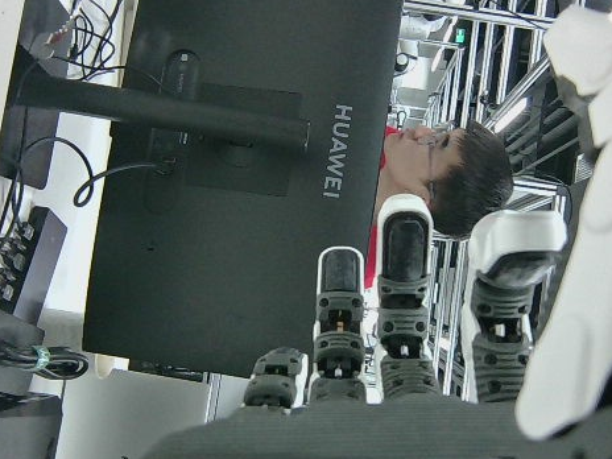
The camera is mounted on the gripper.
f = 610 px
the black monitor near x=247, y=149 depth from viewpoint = 27.9 inches
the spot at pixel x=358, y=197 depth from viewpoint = 26.9 inches
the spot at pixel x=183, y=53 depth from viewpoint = 29.1 inches
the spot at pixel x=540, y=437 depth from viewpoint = 3.5 inches
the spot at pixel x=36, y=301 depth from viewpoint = 30.8 inches
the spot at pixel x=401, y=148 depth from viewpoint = 42.4 inches
